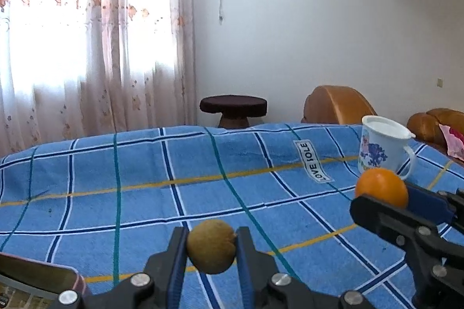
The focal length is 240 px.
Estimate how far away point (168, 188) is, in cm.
33.2
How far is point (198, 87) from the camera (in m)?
2.472
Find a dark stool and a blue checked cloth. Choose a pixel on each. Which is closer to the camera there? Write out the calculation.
Dark stool: pixel (236, 108), depth ~ 196.0 cm
Blue checked cloth: pixel (94, 205), depth ~ 29.3 cm
Comparison: 29.3 < 196.0
Answer: blue checked cloth
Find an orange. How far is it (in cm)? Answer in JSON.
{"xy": [378, 182], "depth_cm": 11.2}
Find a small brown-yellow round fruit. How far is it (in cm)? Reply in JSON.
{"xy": [210, 239], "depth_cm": 10.6}
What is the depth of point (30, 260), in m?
0.142
